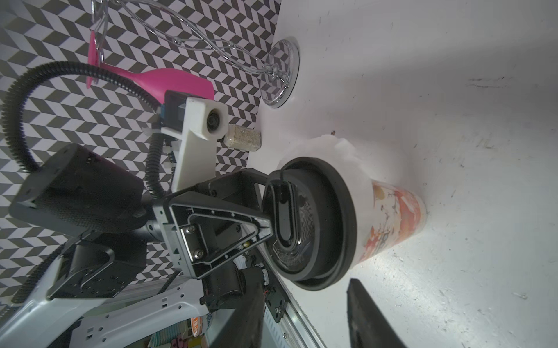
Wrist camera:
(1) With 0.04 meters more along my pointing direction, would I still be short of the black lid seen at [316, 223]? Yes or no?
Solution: no
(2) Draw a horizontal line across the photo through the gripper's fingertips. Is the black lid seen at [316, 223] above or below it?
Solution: above
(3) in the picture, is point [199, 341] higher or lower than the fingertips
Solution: lower
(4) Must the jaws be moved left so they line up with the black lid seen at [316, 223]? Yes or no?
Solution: no
